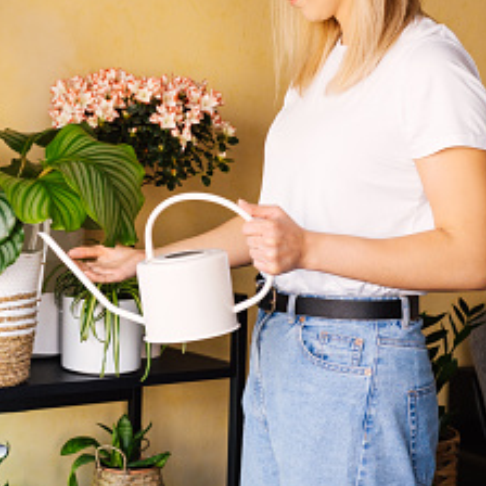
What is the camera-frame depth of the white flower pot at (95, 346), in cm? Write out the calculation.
Opposite edges: (60, 336), (143, 336)
Real size parallel to the image plane ≈ 14.1 cm
Apparent size = 143 - 60 = 83 px
Focal length ≈ 1200 px
Distance = focal length × real size / apparent size = 1200 × 14.1 / 83 = 203.9 cm
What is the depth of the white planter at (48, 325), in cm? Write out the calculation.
Opposite edges: (49, 292), (45, 357)
Real size parallel to the image plane ≈ 11.8 cm
Apparent size = √((49 - 45)² + (357 - 292)²) = 65 px
Distance = focal length × real size / apparent size = 1200 × 11.8 / 65 = 217.8 cm
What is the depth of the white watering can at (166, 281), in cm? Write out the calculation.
Opposite edges: (66, 268), (251, 216)
Real size parallel to the image plane ≈ 24.4 cm
Apparent size = √((251 - 66)² + (268 - 216)²) = 192 px
Distance = focal length × real size / apparent size = 1200 × 24.4 / 192 = 152.5 cm
